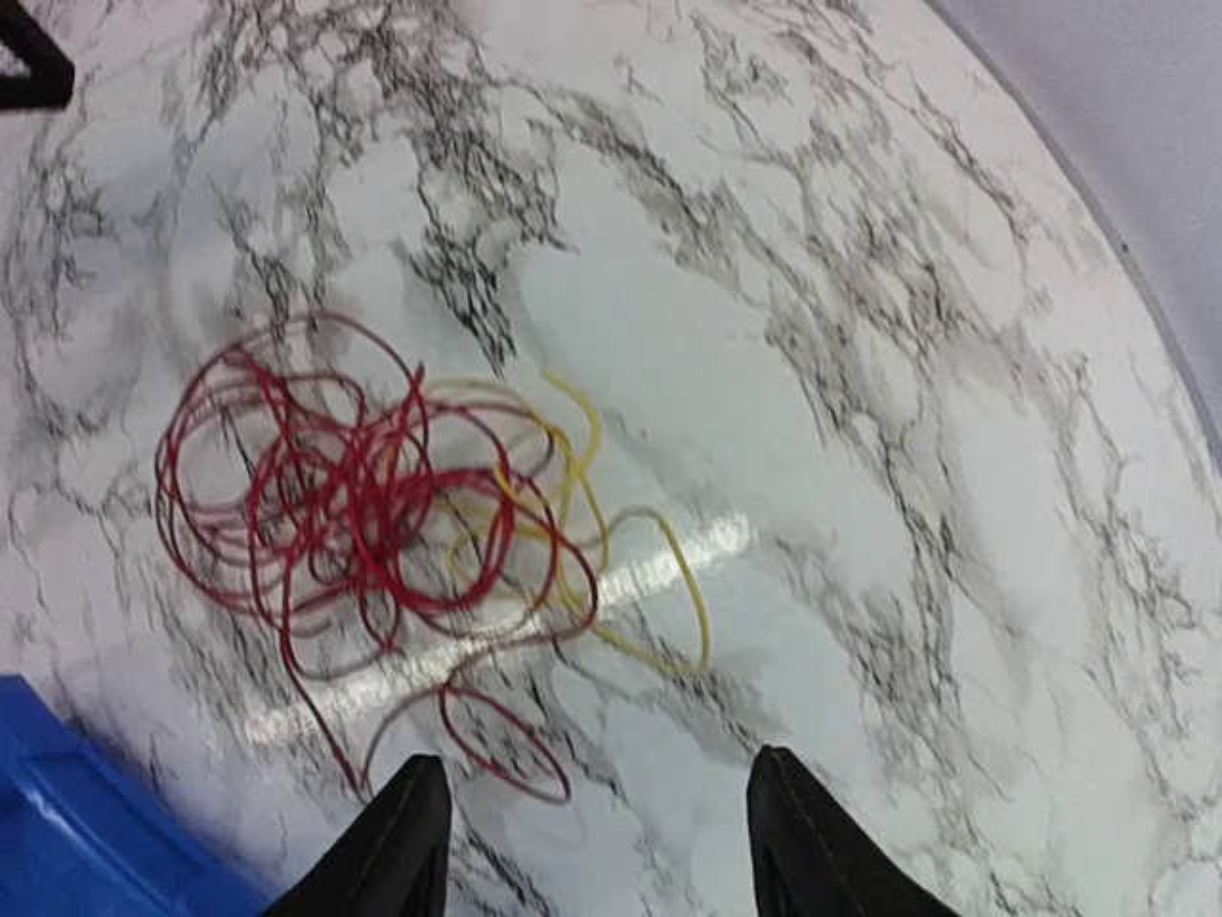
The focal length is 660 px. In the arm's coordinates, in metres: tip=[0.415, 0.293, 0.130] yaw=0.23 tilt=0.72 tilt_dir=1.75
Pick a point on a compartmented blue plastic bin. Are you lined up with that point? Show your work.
Compartmented blue plastic bin: at (90, 845)
Spot straight below the gripper: (584, 704)
Offset right in the picture ≈ -0.156 m
Offset up in the picture ≈ -0.054 m
Picture right, in the arm's axes = (cos(yaw), sin(yaw)) = (cos(0.23), sin(0.23)) = (0.974, 0.228)
Picture up, in the arm's axes = (-sin(yaw), cos(yaw)) = (-0.228, 0.974)
Move = offset right * picture right + offset up * picture up = -0.156 * (0.974, 0.228) + (-0.054) * (-0.228, 0.974) = (-0.140, -0.088) m
New position = tip + move = (0.415, 0.293) + (-0.140, -0.088) = (0.275, 0.205) m
Distance to move = sqrt((-0.140)^2 + (-0.088)^2) = 0.165 m
Lined up (within 0.02 m)? 0.165 >= 0.02, so no
